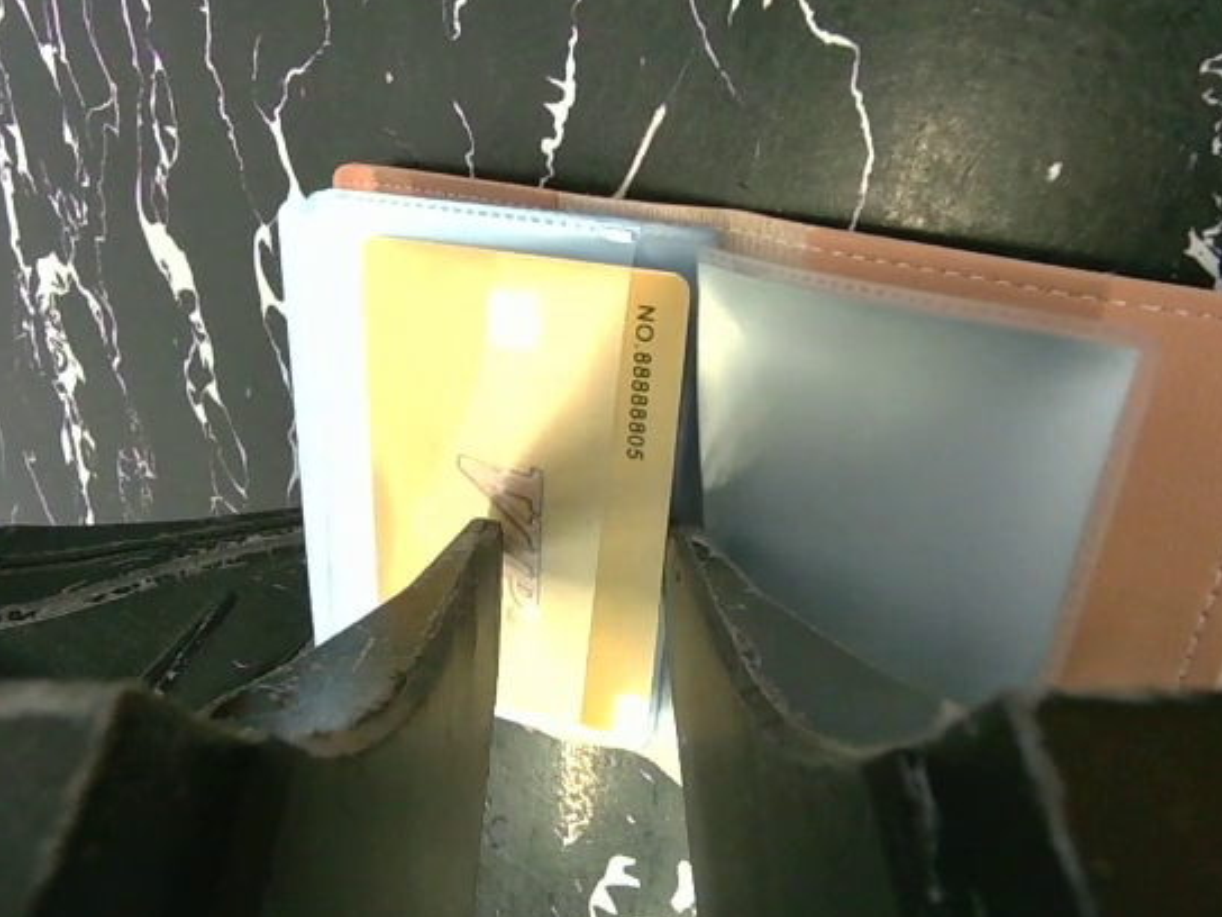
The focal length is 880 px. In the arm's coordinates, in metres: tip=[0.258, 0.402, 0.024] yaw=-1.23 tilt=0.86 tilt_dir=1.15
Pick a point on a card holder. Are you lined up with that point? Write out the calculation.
Card holder: at (1207, 475)
Where the gripper would land if lowered straight down: (584, 548)
Error right in the image ≈ 0.082 m
Error up in the image ≈ 0.029 m
Image right, in the arm's axes = (cos(yaw), sin(yaw)) = (cos(-1.23), sin(-1.23)) = (0.334, -0.942)
Image up, in the arm's axes = (-sin(yaw), cos(yaw)) = (0.942, 0.334)
Move = error right · image right + error up · image up = 0.082 · (0.334, -0.942) + 0.029 · (0.942, 0.334) = (0.055, -0.068) m
New position = tip + move = (0.258, 0.402) + (0.055, -0.068) = (0.313, 0.334) m
Length of the move = √(0.055² + (-0.068)²) = 0.087 m
Lined up (within 0.02 m)? 0.087 ≥ 0.02, so no
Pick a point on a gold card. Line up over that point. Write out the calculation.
Gold card: at (524, 374)
Where the gripper would land if lowered straight down: (584, 548)
Error right in the image ≈ -0.009 m
Error up in the image ≈ 0.030 m
Image right, in the arm's axes = (cos(yaw), sin(yaw)) = (cos(-1.23), sin(-1.23)) = (0.334, -0.942)
Image up, in the arm's axes = (-sin(yaw), cos(yaw)) = (0.942, 0.334)
Move = error right · image right + error up · image up = -0.009 · (0.334, -0.942) + 0.030 · (0.942, 0.334) = (0.025, 0.018) m
New position = tip + move = (0.258, 0.402) + (0.025, 0.018) = (0.283, 0.420) m
Length of the move = √(0.025² + 0.018²) = 0.031 m
Lined up before the move (within 0.02 m)? 0.031 ≥ 0.02, so no
